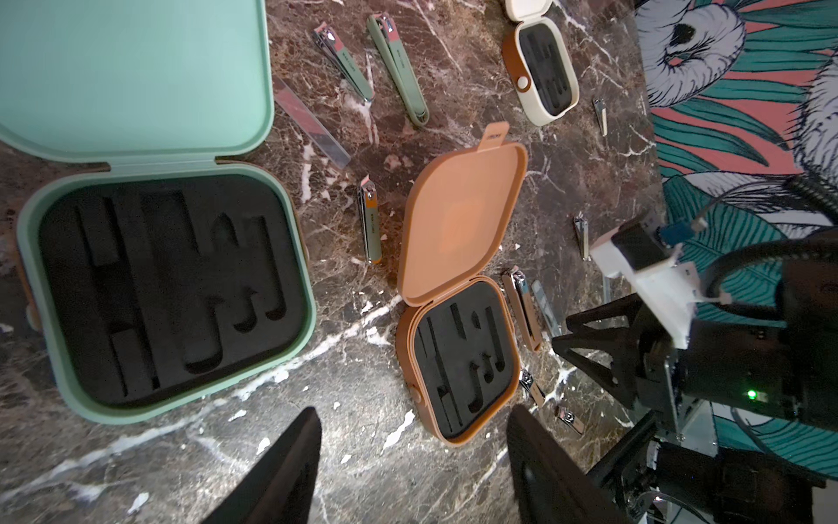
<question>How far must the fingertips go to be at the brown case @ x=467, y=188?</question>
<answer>13.1 centimeters.</answer>
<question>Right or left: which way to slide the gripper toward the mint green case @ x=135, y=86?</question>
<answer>Left.</answer>
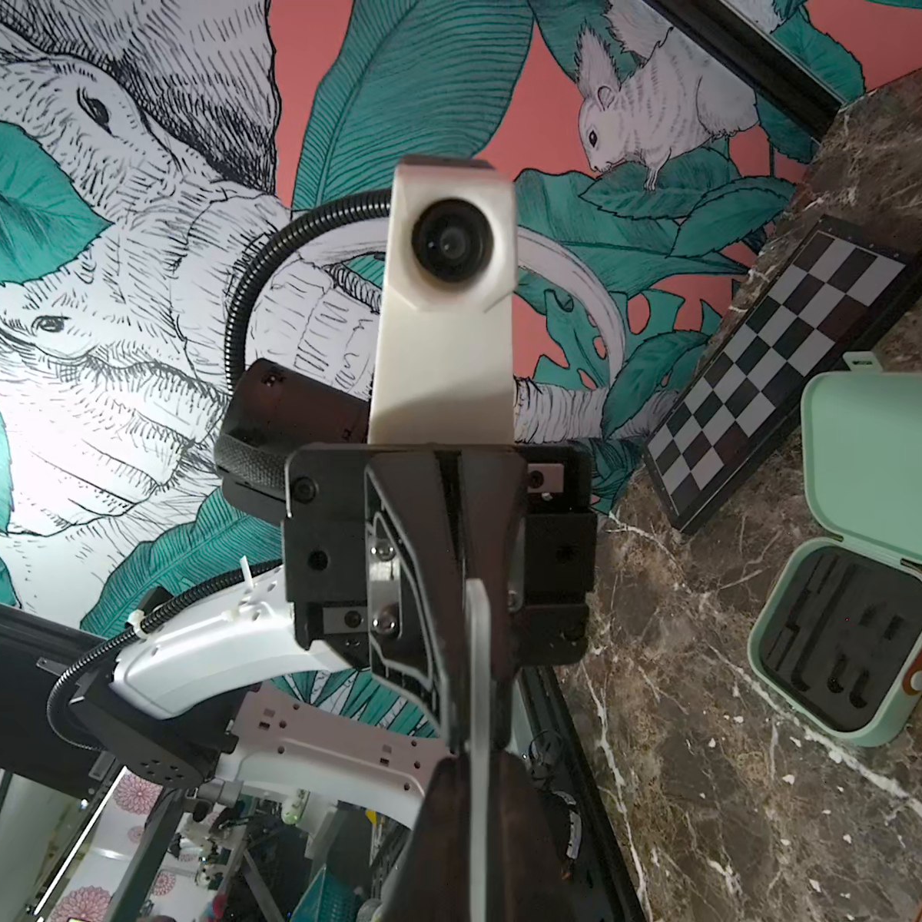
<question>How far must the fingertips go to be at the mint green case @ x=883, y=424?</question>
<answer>34.0 centimeters.</answer>
